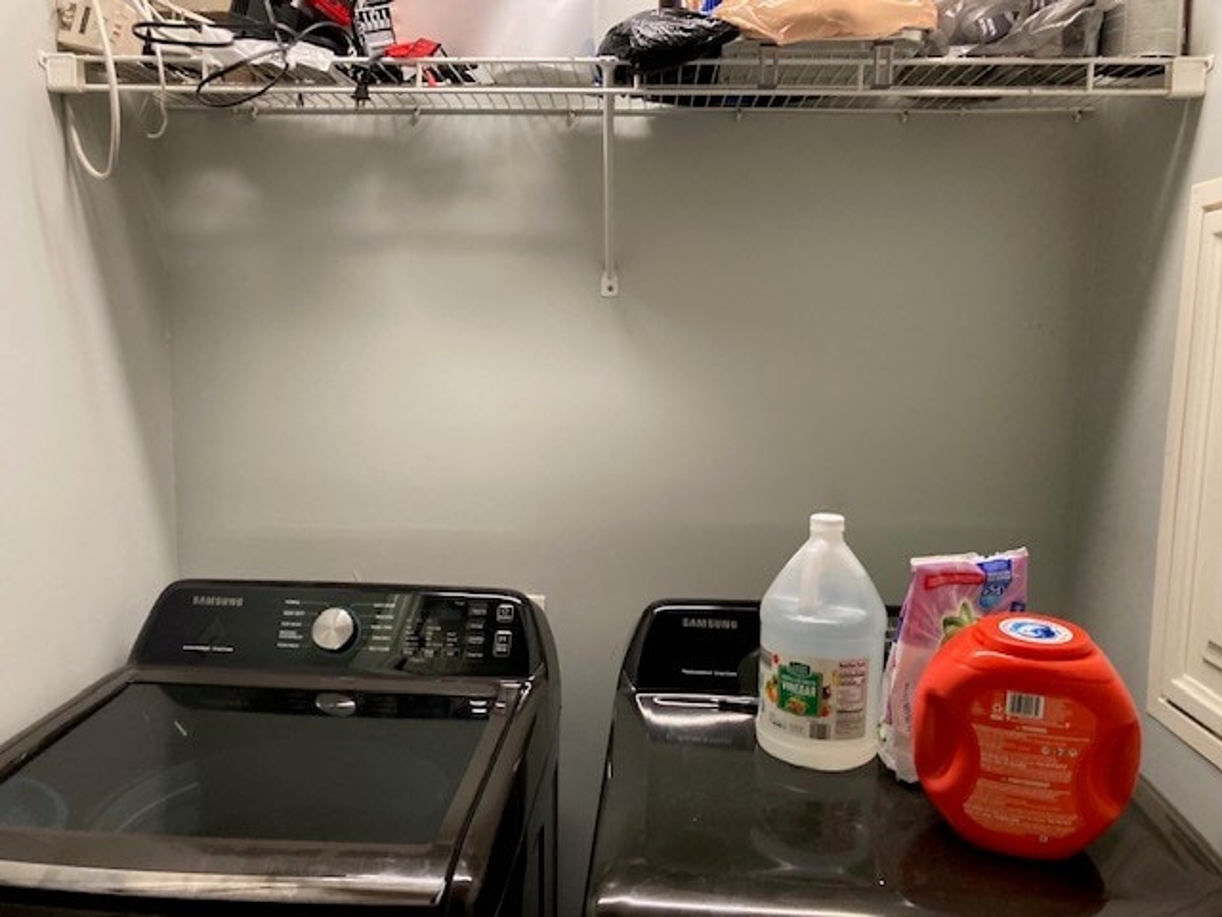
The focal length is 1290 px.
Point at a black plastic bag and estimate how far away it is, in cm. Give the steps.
Position in the image: (665, 39)
Edges: (598, 46), (737, 33)
Size in the image = √((737 − 598)² + (46 − 33)²) = 140 px
Actual size ≈ 18.5 cm
Distance from the camera = focal length × actual size / size in the image = 1290 × 18.5 / 140 = 170.5 cm
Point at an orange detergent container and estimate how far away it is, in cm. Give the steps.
Position in the image: (1026, 736)
Edges: (982, 619), (1070, 854)
Size in the image = √((1070 − 982)² + (854 − 619)²) = 251 px
Actual size ≈ 28.3 cm
Distance from the camera = focal length × actual size / size in the image = 1290 × 28.3 / 251 = 145.4 cm
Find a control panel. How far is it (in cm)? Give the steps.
Position in the image: (342, 627)
Edges: (147, 623), (537, 639)
Size in the image = √((537 − 147)² + (639 − 623)²) = 390 px
Actual size ≈ 57.9 cm
Distance from the camera = focal length × actual size / size in the image = 1290 × 57.9 / 390 = 191.5 cm
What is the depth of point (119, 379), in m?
2.00
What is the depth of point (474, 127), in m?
2.08
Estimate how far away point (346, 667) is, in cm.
189.8
